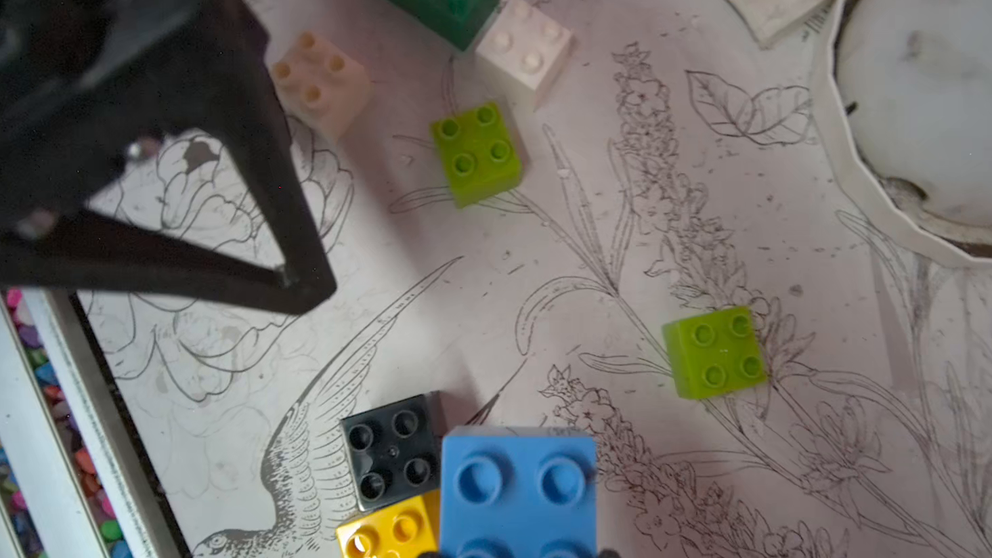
<question>Can the hand, opened 1 inch, get around the lime brick near (714, 354)?
(a) Yes
(b) No</question>
<answer>b</answer>
<question>If you measured straight from the yellow brick near (385, 540) to the lime brick near (714, 354) with a ruler, what would you get?
(a) 6 inches
(b) 8 inches</question>
<answer>a</answer>
<question>i need the depth for the yellow brick near (385, 540)
(a) 4 inches
(b) 10 inches
(c) 6 inches</question>
<answer>c</answer>
